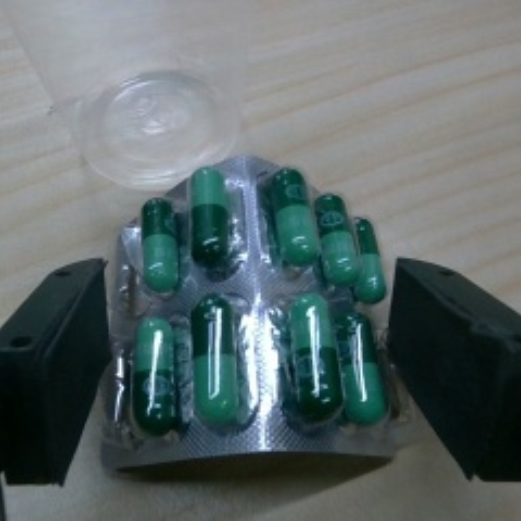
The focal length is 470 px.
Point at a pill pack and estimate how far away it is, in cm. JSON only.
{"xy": [250, 372], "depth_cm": 8.1}
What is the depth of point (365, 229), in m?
0.10
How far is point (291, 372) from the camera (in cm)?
8.1
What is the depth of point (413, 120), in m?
0.14
